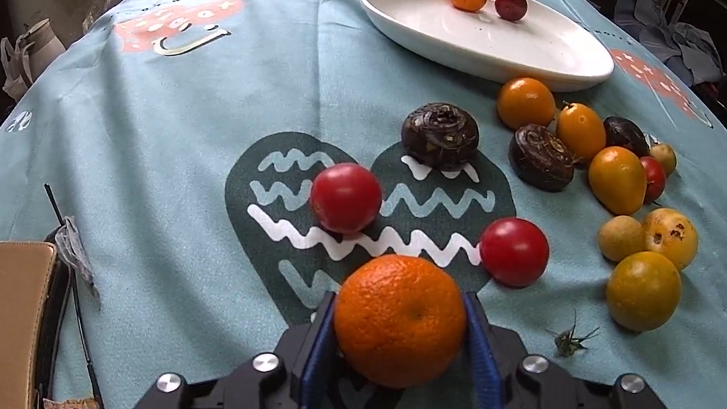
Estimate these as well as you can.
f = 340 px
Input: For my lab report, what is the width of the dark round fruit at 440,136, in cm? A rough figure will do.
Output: 4cm
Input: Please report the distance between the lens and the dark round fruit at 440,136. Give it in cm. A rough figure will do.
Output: 17cm
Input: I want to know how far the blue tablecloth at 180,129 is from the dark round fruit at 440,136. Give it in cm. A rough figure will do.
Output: 15cm
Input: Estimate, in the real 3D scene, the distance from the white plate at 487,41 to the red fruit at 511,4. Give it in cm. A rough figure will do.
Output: 10cm
